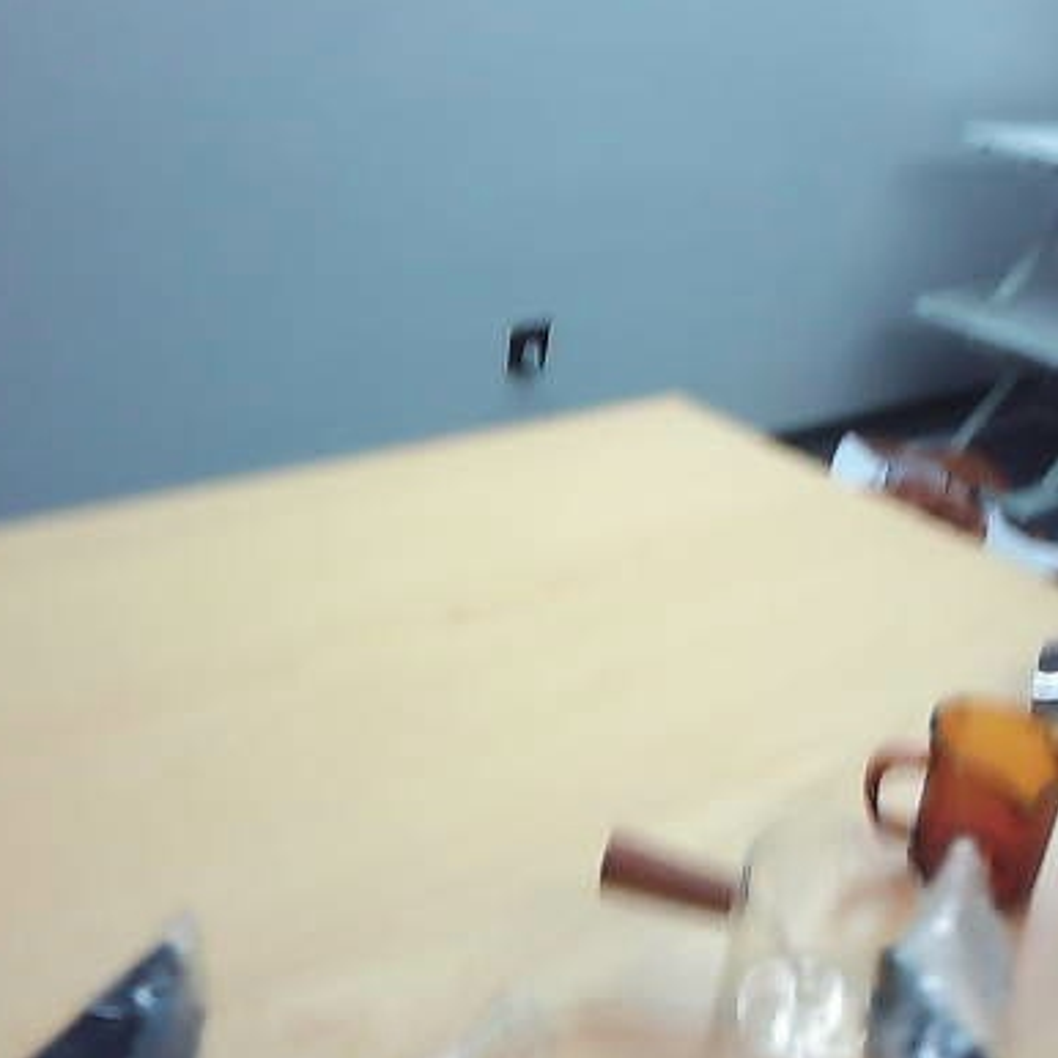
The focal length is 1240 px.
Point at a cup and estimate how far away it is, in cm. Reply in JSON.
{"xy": [996, 766], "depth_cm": 46.9}
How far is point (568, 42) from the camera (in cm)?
206.4
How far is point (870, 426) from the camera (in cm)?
303.8
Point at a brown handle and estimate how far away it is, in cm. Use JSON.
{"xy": [637, 864], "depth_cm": 41.4}
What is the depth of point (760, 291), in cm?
262.6
